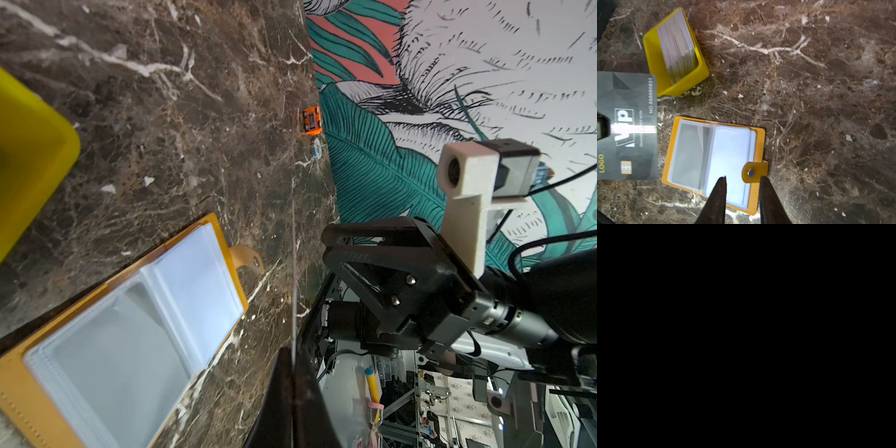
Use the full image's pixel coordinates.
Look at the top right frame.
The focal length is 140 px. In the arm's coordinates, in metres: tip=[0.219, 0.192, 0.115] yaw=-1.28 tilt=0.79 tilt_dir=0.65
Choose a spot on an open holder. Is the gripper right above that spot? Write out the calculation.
Open holder: pixel (760, 143)
Spot straight below the gripper: (763, 166)
Offset right in the image ≈ -0.005 m
Offset up in the image ≈ 0.025 m
Image right, in the arm's axes = (cos(yaw), sin(yaw)) = (cos(-1.28), sin(-1.28)) = (0.287, -0.958)
Image up, in the arm's axes = (-sin(yaw), cos(yaw)) = (0.958, 0.287)
Move = offset right × image right + offset up × image up = -0.005 × (0.287, -0.958) + 0.025 × (0.958, 0.287) = (0.023, 0.012) m
Goal = tip + move = (0.219, 0.192) + (0.023, 0.012) = (0.242, 0.204) m
Distance to move = √(0.023² + 0.012²) = 0.026 m
Lined up (within 0.02 m)? 0.026 ≥ 0.02, so no
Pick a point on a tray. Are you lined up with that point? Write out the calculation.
Tray: pixel (652, 62)
Spot straight below the gripper: (763, 166)
Offset right in the image ≈ -0.188 m
Offset up in the image ≈ 0.159 m
Image right, in the arm's axes = (cos(yaw), sin(yaw)) = (cos(-1.28), sin(-1.28)) = (0.287, -0.958)
Image up, in the arm's axes = (-sin(yaw), cos(yaw)) = (0.958, 0.287)
Move = offset right × image right + offset up × image up = -0.188 × (0.287, -0.958) + 0.159 × (0.958, 0.287) = (0.098, 0.226) m
Goal = tip + move = (0.219, 0.192) + (0.098, 0.226) = (0.317, 0.418) m
Distance to move = √(0.098² + 0.226²) = 0.246 m
Lined up (within 0.02 m)? 0.246 ≥ 0.02, so no
